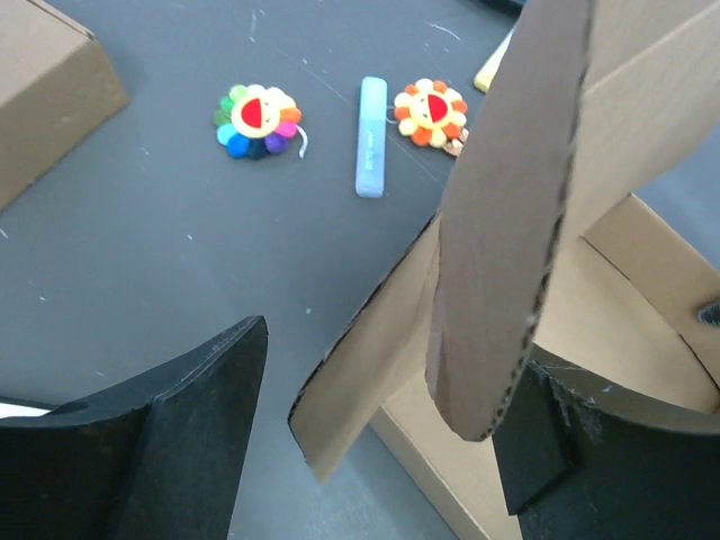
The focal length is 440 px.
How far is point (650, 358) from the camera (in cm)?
36.0
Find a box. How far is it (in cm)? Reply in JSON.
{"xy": [61, 87], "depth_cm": 30.6}
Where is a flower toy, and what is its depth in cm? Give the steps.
Location: (259, 117)
Endpoints: (215, 122), (298, 122)
Apparent size = 298 - 215 = 83 px
Real size ≈ 6.9 cm
Distance from the camera = focal length · real size / apparent size = 440 · 6.9 / 83 = 36.6 cm
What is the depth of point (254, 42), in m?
0.411
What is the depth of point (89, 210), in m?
0.326
